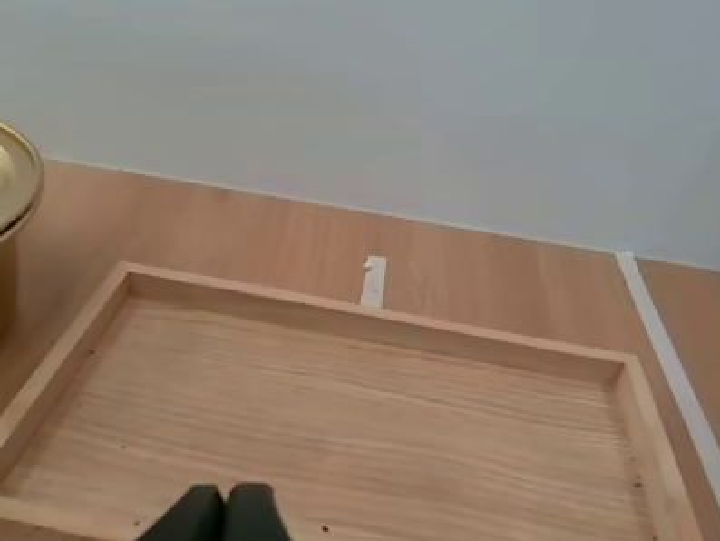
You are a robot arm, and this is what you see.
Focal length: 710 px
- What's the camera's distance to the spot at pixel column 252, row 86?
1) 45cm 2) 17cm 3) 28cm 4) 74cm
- 1)
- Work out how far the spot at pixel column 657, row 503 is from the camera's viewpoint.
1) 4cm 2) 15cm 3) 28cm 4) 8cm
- 3)
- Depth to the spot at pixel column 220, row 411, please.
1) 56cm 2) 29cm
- 2)
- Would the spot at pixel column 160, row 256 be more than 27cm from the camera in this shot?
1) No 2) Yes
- 2)
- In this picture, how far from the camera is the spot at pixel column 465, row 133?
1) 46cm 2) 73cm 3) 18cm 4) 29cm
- 1)
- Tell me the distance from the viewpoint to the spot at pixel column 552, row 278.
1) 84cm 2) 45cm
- 2)
